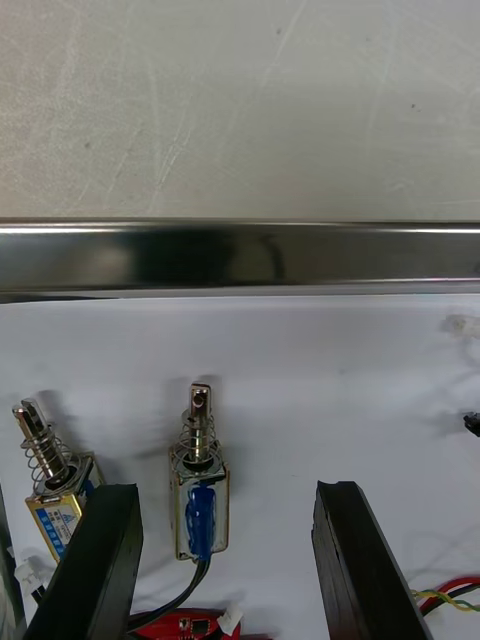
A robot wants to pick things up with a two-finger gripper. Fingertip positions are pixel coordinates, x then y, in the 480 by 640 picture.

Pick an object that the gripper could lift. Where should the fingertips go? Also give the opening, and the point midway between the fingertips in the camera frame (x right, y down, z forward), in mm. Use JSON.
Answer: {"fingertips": [[130, 521], [258, 526]], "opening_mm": 41, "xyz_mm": [-11, 67, 122]}

